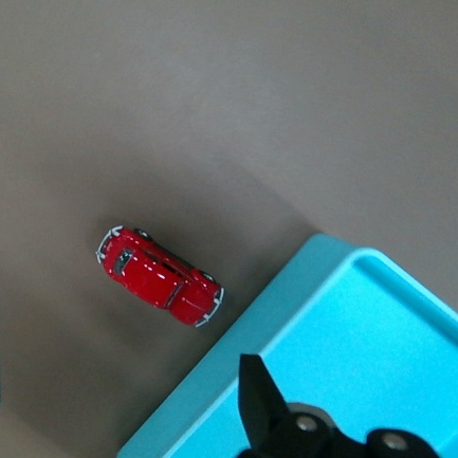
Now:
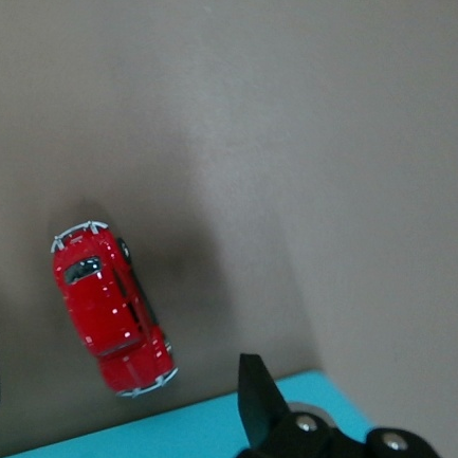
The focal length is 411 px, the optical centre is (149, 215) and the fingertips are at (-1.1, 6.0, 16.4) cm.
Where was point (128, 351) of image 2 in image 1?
[182, 293]
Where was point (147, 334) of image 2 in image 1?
[187, 276]
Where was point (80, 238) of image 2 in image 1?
[111, 243]
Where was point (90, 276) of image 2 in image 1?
[129, 262]
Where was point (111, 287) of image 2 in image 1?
[148, 262]
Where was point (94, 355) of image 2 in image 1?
[164, 308]
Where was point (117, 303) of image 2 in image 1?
[158, 269]
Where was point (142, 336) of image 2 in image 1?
[184, 279]
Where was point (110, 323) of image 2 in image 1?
[162, 284]
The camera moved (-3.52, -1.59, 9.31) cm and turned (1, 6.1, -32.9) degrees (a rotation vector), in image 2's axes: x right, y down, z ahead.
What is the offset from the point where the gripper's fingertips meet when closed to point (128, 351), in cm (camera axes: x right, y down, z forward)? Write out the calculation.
Match in image 1: (182, 293)
Lens distortion: small
Without the rotation = (182, 293) rotated by (-1, -6.1, 32.9) degrees = (91, 294)
Shift in y = 294 - 351 = -57 px
Pixels from centre = 294 - 215 = 79 px
Depth = (focal length * move down - pixels from centre * move ahead) / shift = (411 * (-1.59) - 79 * 9.31) / (-57) = (-653.49 - 735.49) / (-57) = -1388.98 / (-57) = 24.4 cm
Right of the camera = (x - centre x) * depth / focal length = (128 - 149) * 24.4 / 411 = -1.2 cm
Down from the camera = (y - centre y) * depth / focal length = (351 - 215) * 24.4 / 411 = 8.1 cm
Offset = (right, down, depth) - fingertips = (-1.2, 8.1, 24.4) - (-1.1, 6.0, 16.4) = (-0.1, 2.1, 8.0) cm
Between the fingers? no
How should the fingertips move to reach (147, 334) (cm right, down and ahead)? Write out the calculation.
Match in image 1: (187, 276)
Lens distortion: small
Without the rotation = (187, 276) rotated by (-1, -6.1, 32.9) degrees = (104, 282)
Shift in y = 282 - 334 = -52 px
Pixels from centre = 282 - 215 = 67 px
Depth = (focal length * move down - pixels from centre * move ahead) / shift = (411 * (-1.59) - 67 * 9.31) / (-52) = (-653.49 - 623.77) / (-52) = -1277.26 / (-52) = 24.6 cm
Right of the camera = (x - centre x) * depth / focal length = (147 - 149) * 24.6 / 411 = -0.1 cm
Down from the camera = (y - centre y) * depth / focal length = (334 - 215) * 24.6 / 411 = 7.1 cm
Offset = (right, down, depth) - fingertips = (-0.1, 7.1, 24.6) - (-1.1, 6.0, 16.4) = (1.0, 1.1, 8.2) cm
Between the fingers? no
